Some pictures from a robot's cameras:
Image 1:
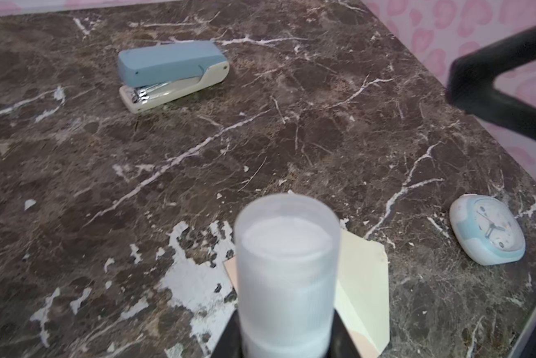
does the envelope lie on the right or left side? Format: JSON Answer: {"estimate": "right"}
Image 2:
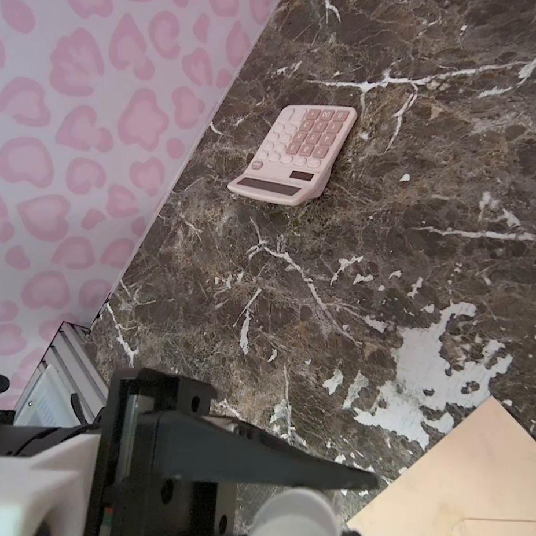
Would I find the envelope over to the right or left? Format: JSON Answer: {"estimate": "right"}
